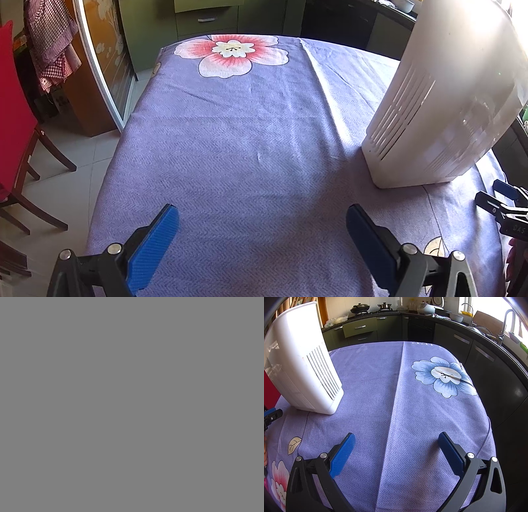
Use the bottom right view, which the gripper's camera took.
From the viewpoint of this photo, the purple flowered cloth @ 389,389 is 16 centimeters away.
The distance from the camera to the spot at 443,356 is 23 centimeters.
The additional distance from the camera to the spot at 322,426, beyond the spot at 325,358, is 3 centimeters.
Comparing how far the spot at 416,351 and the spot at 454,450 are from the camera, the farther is the spot at 416,351.
